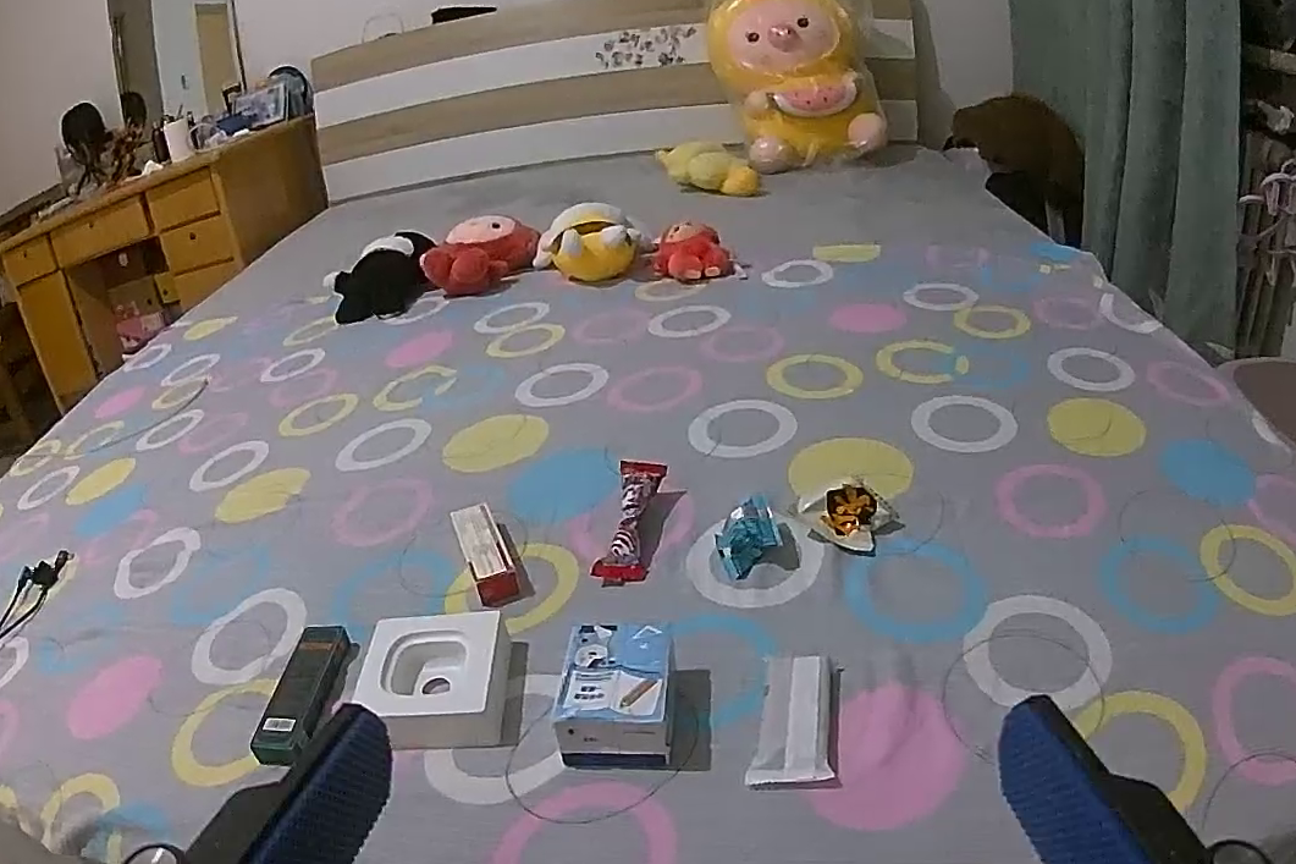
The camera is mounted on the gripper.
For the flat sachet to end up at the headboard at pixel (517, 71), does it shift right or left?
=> left
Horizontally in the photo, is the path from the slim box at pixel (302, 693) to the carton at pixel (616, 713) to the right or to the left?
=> right
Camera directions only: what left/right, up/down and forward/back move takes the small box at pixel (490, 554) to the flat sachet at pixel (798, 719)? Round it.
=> right by 22 centimeters / down by 9 centimeters / back by 13 centimeters
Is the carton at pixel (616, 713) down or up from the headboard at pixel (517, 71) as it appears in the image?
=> down
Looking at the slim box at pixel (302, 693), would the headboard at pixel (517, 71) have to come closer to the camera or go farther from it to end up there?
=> closer
